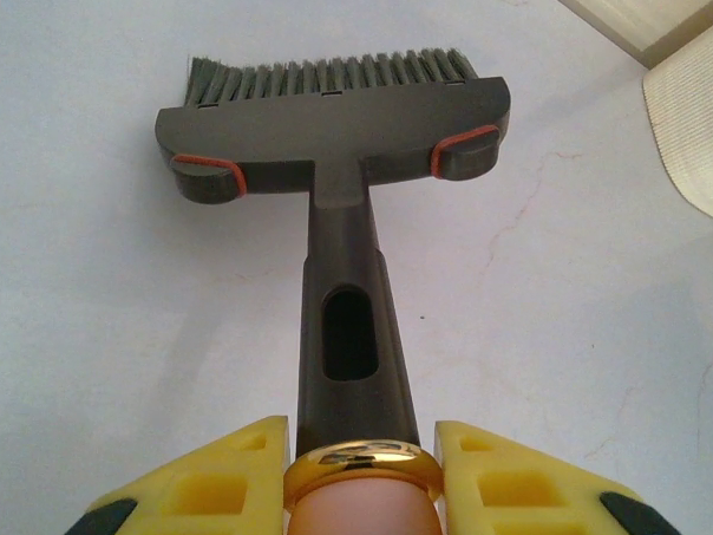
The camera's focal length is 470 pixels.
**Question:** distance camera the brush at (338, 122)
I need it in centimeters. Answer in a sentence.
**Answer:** The brush at (338, 122) lies at roughly 17.9 centimeters from the camera.

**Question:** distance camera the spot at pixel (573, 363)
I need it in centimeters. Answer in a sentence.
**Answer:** The spot at pixel (573, 363) lies at roughly 33.3 centimeters from the camera.

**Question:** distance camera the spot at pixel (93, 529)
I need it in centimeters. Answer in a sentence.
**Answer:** The spot at pixel (93, 529) lies at roughly 6.3 centimeters from the camera.

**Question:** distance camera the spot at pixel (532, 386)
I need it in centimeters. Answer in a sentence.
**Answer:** The spot at pixel (532, 386) lies at roughly 30.2 centimeters from the camera.

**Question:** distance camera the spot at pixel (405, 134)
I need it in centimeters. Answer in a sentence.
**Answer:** The spot at pixel (405, 134) lies at roughly 17.1 centimeters from the camera.

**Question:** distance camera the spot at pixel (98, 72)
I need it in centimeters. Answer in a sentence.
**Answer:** The spot at pixel (98, 72) lies at roughly 21.2 centimeters from the camera.

